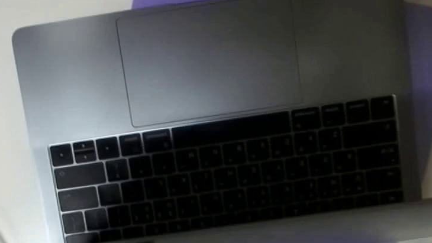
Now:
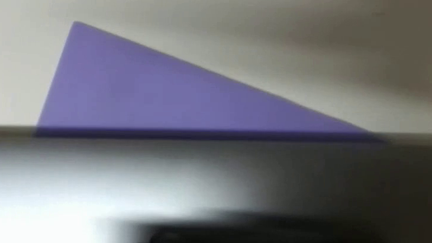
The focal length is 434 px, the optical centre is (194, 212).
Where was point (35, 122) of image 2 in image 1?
[127, 5]
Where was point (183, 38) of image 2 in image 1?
out of view
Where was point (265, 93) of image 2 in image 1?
out of view
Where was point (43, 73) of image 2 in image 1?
out of view
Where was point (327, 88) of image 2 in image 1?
out of view
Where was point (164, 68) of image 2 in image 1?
out of view
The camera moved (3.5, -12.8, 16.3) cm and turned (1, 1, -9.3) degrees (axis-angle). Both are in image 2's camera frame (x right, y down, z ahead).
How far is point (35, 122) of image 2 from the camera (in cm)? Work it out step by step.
In image 1: (127, 5)
Lens distortion: small
Without the rotation = (127, 5) rotated by (-1, -1, 9.3) degrees = (153, 5)
Shift in x = 153 - 35 = 118 px
Pixels from centre = 153 - 194 = -41 px
Depth = (focal length * move right - pixels from centre * move ahead) / shift = (434 * 3.5 - (-41) * 16.3) / 118 = (1519 - (-668.3)) / 118 = 2187.3 / 118 = 18.5 cm
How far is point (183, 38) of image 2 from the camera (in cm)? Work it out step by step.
In image 1: out of view, so can't triangulate
Depth by eye ~ 18.3 cm
